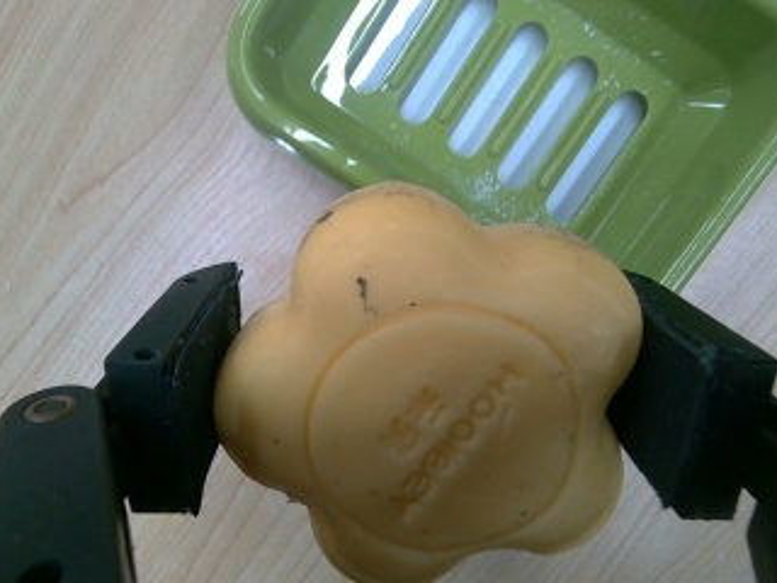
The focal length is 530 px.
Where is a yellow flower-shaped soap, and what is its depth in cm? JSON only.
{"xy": [421, 380], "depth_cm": 6.0}
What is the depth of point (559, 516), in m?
0.068
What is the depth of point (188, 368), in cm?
6.9
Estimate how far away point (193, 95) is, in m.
0.162
